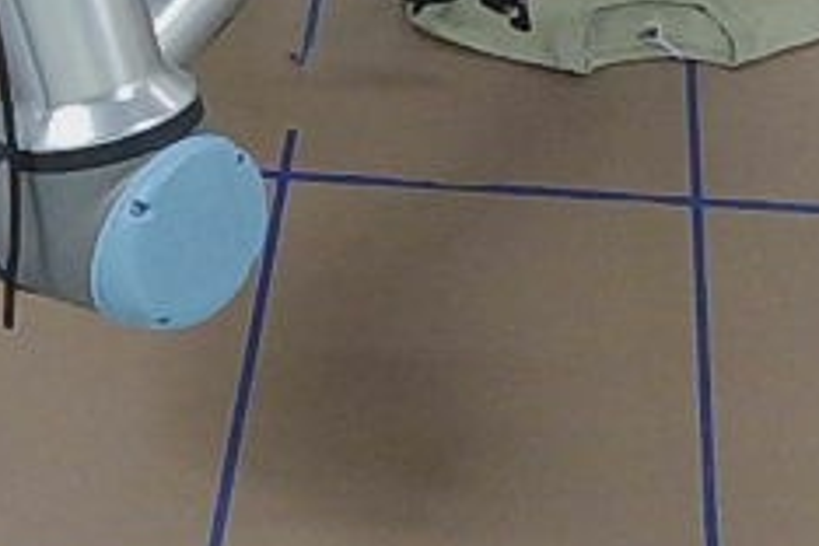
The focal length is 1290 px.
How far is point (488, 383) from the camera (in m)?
1.12
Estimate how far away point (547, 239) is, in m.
1.21
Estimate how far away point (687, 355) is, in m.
1.14
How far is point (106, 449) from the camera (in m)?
1.08
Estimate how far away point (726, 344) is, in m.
1.15
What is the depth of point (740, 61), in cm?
133.2
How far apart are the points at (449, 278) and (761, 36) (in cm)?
44.0
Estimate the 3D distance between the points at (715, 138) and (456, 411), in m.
0.39
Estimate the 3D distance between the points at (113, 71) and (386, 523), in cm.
49.1
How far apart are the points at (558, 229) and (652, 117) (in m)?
0.17
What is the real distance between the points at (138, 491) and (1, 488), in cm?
11.3
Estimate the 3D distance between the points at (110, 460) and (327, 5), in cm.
55.0
